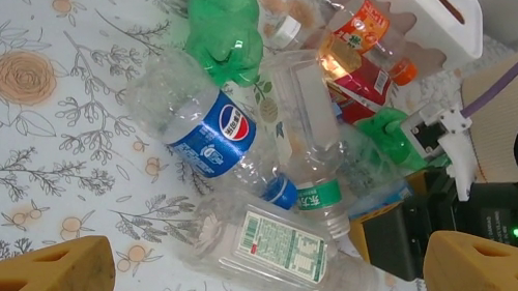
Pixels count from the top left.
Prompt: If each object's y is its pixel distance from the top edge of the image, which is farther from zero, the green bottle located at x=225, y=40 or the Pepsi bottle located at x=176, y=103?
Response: the Pepsi bottle

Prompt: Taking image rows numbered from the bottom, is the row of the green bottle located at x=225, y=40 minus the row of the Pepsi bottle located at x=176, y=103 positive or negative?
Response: positive

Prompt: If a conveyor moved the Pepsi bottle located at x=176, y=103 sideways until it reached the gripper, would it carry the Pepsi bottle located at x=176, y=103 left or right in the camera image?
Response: right

